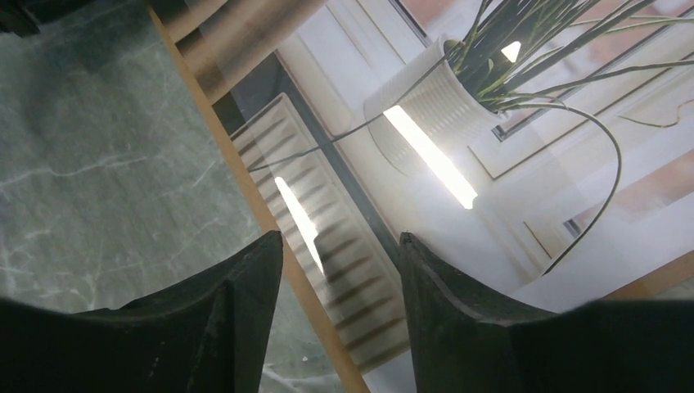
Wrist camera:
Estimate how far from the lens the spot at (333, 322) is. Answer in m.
0.165
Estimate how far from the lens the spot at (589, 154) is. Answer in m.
0.131
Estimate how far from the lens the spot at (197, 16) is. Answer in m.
0.202
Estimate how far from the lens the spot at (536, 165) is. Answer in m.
0.137
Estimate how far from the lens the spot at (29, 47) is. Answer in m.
0.264
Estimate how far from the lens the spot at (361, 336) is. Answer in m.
0.160
